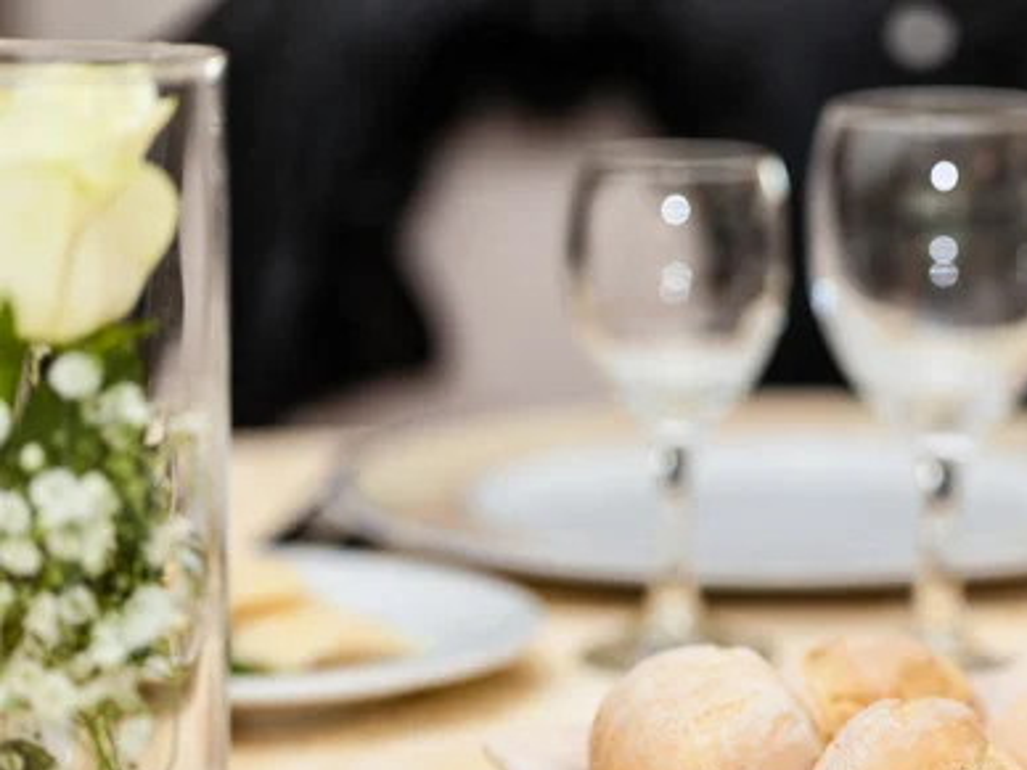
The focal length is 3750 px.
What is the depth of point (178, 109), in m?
0.785
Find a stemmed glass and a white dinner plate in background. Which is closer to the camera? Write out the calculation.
Stemmed glass: pixel (946, 279), depth ≈ 120.8 cm
White dinner plate in background: pixel (771, 493), depth ≈ 150.7 cm
Compare the depths: 120.8 < 150.7
Answer: stemmed glass
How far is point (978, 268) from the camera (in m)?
1.208
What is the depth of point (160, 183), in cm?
78.5
